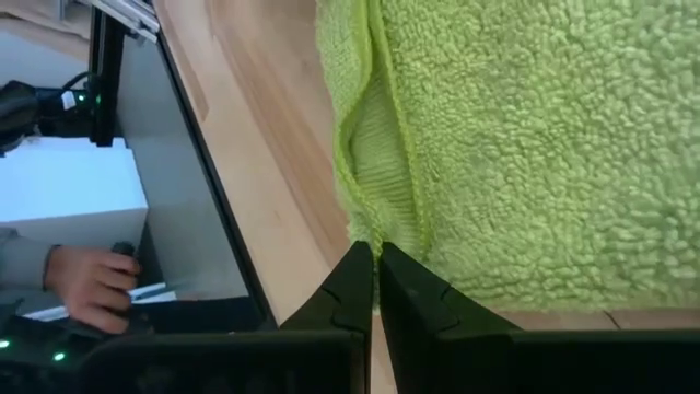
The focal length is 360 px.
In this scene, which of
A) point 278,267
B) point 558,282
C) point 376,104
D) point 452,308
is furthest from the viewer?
point 278,267

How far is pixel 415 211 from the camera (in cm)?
11.3

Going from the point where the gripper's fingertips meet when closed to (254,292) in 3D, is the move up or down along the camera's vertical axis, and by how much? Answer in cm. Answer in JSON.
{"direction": "down", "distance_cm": 3.5}

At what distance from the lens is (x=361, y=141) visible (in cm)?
12.7

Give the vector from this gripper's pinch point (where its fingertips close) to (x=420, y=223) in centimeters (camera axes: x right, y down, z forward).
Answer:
(1.2, -1.1, 0.1)

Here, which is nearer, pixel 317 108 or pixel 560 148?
pixel 560 148

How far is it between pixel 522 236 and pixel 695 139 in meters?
0.04

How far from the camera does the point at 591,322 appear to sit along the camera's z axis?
90 millimetres

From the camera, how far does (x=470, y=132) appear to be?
10.1cm

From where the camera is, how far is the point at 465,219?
10.4cm

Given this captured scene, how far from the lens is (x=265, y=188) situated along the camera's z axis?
0.594ft

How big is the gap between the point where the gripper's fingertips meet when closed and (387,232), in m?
0.01

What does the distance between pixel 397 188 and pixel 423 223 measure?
15mm

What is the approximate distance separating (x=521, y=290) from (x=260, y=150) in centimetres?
13.4

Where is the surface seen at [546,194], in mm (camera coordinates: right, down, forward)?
(50, -1, 89)

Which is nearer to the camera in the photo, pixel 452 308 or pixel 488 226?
pixel 452 308

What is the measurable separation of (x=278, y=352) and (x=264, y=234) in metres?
0.16

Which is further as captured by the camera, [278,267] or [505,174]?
[278,267]

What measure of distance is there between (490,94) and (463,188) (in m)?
0.03

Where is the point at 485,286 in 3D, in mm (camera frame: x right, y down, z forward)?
(39, 25, 99)

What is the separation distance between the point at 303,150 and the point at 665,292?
123 millimetres

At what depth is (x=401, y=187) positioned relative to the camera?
11.5cm

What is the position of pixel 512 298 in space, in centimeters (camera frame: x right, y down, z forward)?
(4.5, 2.7, 9.5)

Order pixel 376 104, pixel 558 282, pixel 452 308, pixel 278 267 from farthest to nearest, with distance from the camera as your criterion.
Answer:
pixel 278 267, pixel 376 104, pixel 558 282, pixel 452 308

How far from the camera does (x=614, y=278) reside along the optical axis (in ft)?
0.27

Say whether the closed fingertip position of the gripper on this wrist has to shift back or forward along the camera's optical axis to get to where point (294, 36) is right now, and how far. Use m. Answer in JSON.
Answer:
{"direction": "forward", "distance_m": 0.040}

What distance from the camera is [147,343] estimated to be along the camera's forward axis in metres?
0.03
